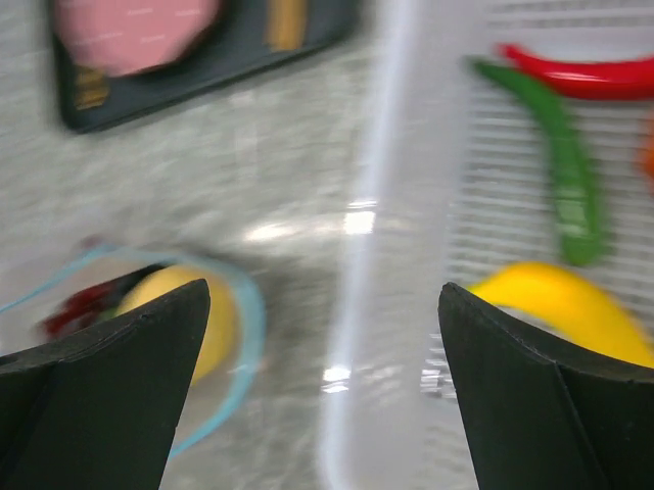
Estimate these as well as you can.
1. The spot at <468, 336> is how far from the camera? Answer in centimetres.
It's about 11.5 cm away.
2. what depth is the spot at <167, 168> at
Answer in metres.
It's 0.397 m away.
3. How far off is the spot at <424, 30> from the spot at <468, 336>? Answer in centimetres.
About 28.0 cm apart.
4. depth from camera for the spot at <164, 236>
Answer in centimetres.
I'd estimate 39.6 cm.
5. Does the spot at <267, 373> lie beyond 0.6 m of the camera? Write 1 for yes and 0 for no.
0
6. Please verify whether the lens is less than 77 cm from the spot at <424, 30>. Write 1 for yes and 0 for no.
1
